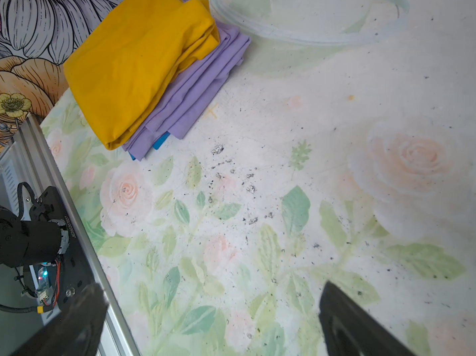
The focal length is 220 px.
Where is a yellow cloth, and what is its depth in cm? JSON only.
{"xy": [158, 33], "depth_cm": 28.3}
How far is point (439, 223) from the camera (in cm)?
20.5
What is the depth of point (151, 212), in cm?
33.0
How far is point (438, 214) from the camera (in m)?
0.206
